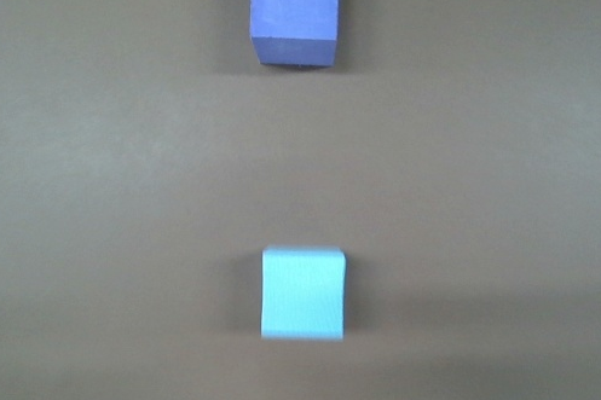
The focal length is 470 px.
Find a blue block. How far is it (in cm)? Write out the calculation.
Location: (294, 0)
Endpoints: (250, 16), (337, 16)
Size in the image = 337 − 250 = 87 px
Physical size ≈ 6.0 cm
Depth = focal length × physical size / size in the image = 470 × 6.0 / 87 = 32.4 cm
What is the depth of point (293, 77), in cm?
38.1
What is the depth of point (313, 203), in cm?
39.2
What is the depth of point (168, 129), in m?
0.39
